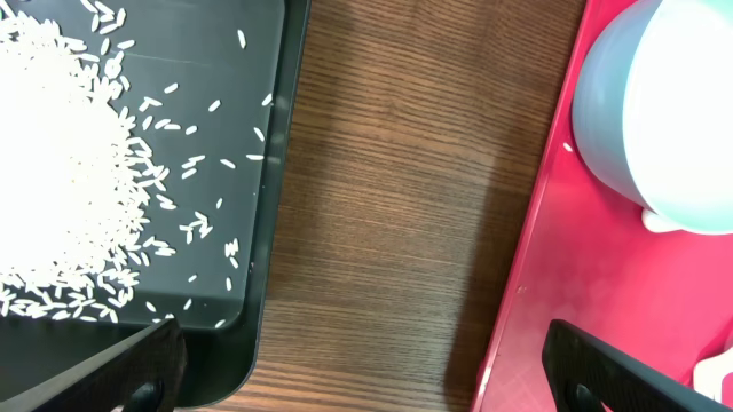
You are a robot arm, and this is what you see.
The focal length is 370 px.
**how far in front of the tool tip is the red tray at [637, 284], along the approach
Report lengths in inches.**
4.4

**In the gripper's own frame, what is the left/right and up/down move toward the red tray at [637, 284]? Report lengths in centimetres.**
right 16.6, down 7.0

